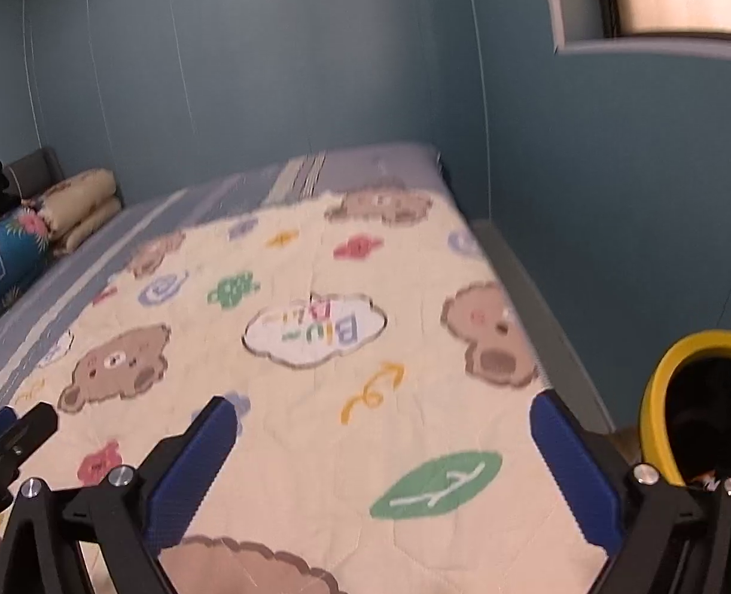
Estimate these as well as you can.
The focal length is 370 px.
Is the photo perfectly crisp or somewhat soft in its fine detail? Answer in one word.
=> Soft
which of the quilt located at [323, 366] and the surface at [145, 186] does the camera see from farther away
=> surface at [145, 186]
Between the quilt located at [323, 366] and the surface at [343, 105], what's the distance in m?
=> 1.53
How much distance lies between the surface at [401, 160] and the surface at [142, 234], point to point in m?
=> 1.05
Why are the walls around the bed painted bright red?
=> The walls are not red; they are blue.
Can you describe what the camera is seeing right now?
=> The camera looks across a bed covered by a cream quilted pad printed with brown bears, flowers, swirls and a green leaf. Folded fabric and a colorful floral item sit at the left, and a yellow-rimmed container with a dark inside is at the right. The walls behind are blue, and the gripper's two jaws with blue pads show at the bottom.
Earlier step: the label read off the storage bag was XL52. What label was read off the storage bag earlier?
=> The label read off the storage bag was XL52.
